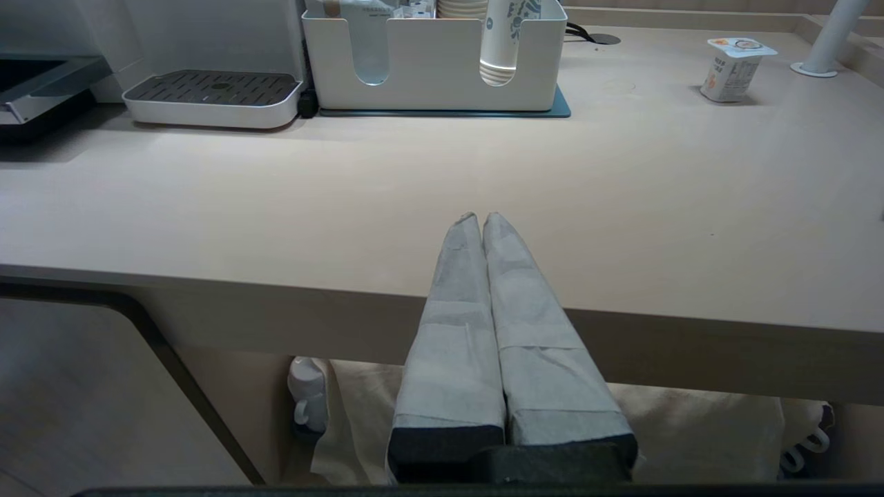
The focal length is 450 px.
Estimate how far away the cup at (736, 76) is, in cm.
54.0
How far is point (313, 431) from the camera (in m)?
0.707
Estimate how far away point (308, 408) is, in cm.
66.0
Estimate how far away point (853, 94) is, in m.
0.589
